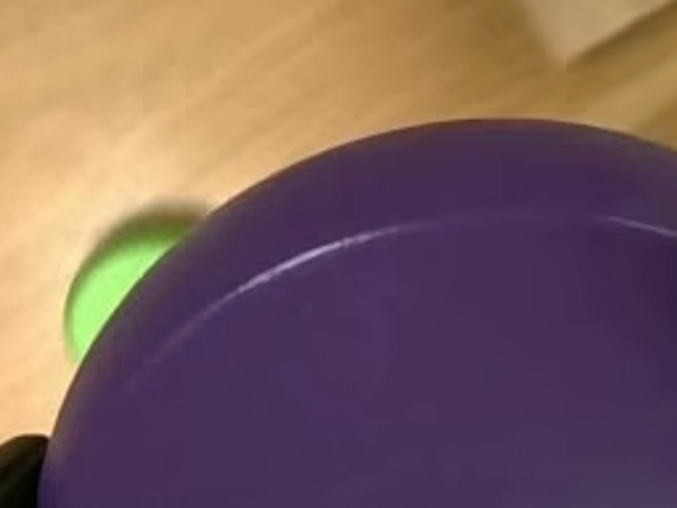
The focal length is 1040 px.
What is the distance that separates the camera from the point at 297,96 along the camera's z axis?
30.2 centimetres

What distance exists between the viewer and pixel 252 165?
0.31 meters

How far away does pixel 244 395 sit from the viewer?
0.08 metres

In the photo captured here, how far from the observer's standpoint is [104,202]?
1.019 ft

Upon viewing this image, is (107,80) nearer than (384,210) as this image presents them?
No

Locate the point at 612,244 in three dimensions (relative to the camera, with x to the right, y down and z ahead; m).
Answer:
(0.019, -0.001, 0.071)

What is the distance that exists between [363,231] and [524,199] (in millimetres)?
11

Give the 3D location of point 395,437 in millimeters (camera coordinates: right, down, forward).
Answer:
(4, 13, 77)

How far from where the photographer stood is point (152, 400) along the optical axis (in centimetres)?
7.8

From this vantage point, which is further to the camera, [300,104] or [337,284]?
[300,104]

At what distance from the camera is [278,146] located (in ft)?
1.00

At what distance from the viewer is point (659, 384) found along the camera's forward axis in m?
0.07

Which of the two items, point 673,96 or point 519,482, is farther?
point 673,96

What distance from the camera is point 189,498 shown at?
8.0cm

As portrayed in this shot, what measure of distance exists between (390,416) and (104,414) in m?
0.02

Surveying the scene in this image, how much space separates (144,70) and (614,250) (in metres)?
0.25

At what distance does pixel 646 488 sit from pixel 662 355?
0.01 meters

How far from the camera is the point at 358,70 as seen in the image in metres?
0.30

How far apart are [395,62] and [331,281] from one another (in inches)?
9.21

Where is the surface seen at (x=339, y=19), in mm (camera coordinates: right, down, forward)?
(1, -67, 296)
